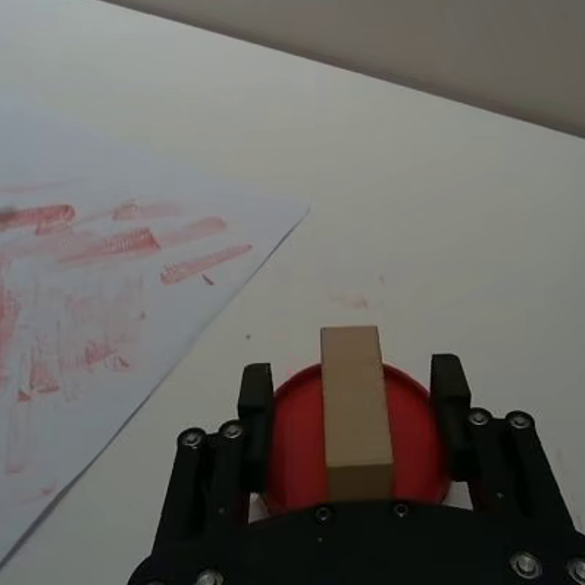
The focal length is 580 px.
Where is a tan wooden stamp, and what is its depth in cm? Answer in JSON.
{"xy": [354, 409], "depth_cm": 15.3}
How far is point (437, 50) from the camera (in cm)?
36.3
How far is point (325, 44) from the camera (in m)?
0.400
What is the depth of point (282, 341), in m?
0.231
